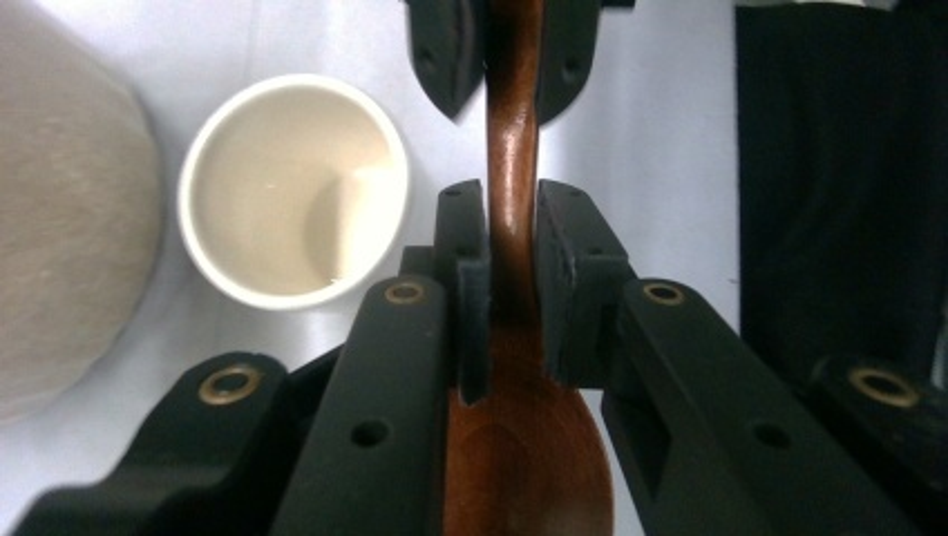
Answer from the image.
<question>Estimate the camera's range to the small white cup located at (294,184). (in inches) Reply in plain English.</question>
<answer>The small white cup located at (294,184) is at a depth of 6.6in.</answer>
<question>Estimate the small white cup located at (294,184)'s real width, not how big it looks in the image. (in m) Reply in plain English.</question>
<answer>To fit around the small white cup located at (294,184), the fingers should spread 0.061m.</answer>
